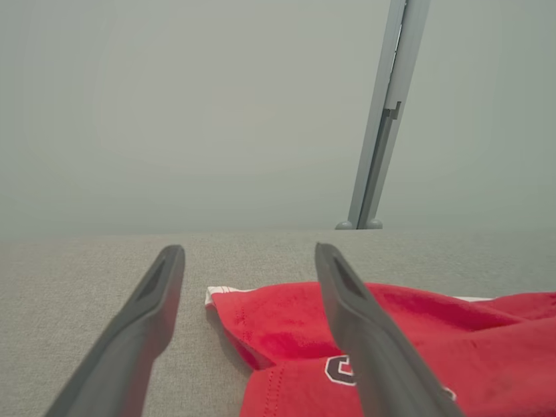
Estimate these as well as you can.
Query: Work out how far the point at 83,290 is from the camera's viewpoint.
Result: approximately 28.3 cm
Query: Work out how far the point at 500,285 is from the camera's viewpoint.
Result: approximately 34.8 cm
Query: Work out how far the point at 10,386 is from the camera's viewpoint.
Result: approximately 19.0 cm
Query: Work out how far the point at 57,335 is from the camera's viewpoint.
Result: approximately 23.2 cm
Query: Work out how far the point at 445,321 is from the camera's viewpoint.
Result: approximately 25.1 cm
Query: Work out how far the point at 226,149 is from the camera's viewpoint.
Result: approximately 64.9 cm
